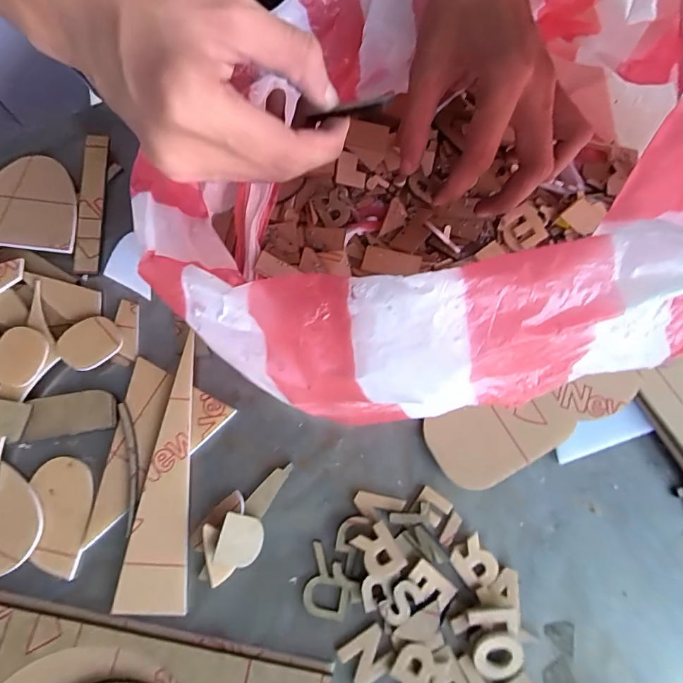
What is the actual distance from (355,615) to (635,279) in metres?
0.237

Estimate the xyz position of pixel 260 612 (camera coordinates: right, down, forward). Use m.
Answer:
(-0.049, 0.163, 0.253)

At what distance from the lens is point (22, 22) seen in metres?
0.180

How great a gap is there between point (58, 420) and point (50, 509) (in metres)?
0.054

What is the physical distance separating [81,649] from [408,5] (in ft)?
1.430

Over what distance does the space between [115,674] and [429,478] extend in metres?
0.213

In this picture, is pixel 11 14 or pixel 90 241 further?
pixel 90 241

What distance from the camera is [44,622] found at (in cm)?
24.1

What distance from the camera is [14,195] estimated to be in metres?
0.307

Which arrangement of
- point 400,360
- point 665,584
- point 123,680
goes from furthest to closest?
point 665,584 > point 123,680 > point 400,360

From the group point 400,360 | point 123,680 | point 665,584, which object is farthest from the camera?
point 665,584

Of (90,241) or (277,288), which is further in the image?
(90,241)

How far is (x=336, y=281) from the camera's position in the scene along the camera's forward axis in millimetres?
165

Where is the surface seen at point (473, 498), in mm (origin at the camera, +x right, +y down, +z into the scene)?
(85, 101, 270)

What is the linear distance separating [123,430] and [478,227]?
0.906ft

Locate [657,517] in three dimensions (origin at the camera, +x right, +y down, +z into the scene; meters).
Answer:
(0.206, 0.114, 0.274)

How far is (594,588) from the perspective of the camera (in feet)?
0.860

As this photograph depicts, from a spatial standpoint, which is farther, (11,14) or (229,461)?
(229,461)

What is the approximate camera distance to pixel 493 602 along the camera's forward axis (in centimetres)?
25.4

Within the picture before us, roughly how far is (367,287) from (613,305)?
81 mm

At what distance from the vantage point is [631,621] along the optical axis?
26.2cm

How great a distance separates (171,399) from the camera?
0.273m

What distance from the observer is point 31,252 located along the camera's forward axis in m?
0.296
